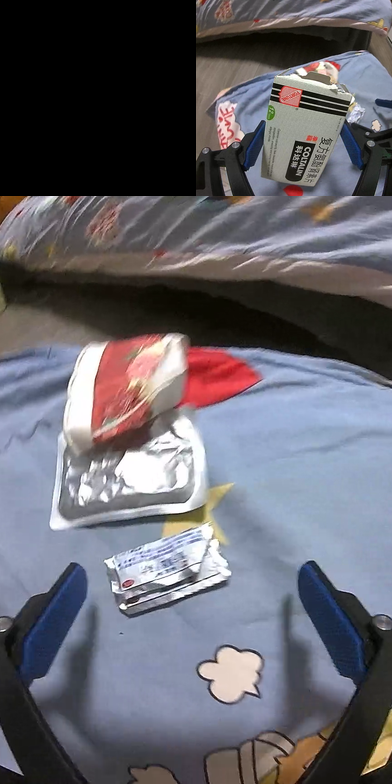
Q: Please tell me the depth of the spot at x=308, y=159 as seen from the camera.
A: about 0.099 meters
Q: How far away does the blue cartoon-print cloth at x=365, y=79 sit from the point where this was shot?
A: about 0.279 meters
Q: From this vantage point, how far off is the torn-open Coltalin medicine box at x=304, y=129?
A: about 0.094 meters
